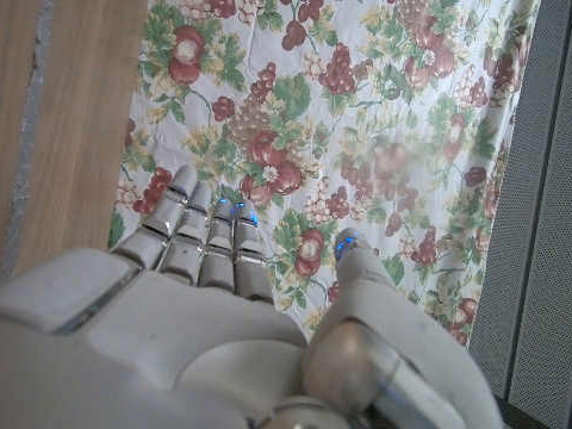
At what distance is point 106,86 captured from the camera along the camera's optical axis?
1.086ft

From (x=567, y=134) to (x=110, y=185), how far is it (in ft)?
5.216

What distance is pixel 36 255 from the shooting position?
0.227 meters

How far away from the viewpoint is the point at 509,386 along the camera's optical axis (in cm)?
119.1

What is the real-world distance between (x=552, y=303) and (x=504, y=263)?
7.60 inches

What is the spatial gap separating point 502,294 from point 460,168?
2.911 ft

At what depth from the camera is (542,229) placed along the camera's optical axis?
1185 millimetres

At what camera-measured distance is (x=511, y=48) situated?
68.3cm

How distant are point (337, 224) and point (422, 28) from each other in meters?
0.424

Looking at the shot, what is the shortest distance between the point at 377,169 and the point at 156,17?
0.501m

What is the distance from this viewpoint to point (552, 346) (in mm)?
1104

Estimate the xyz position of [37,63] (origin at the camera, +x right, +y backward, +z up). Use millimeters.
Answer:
(-197, -193, 110)

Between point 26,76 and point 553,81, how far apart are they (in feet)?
5.588

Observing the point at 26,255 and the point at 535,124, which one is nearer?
the point at 26,255

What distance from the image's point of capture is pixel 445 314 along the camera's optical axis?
0.684 metres

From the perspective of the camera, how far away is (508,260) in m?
1.259

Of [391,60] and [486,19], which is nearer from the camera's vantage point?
[391,60]

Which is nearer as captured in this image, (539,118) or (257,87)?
(257,87)

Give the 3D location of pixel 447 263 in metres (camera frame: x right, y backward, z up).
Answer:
(0.382, -0.685, -0.112)

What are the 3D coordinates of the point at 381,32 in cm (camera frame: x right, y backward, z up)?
(19.2, -58.5, 34.4)

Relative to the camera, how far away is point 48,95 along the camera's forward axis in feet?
0.694

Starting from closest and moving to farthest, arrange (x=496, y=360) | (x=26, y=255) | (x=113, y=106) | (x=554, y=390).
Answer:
1. (x=26, y=255)
2. (x=113, y=106)
3. (x=554, y=390)
4. (x=496, y=360)

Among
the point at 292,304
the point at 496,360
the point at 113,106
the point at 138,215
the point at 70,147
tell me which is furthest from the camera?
the point at 496,360
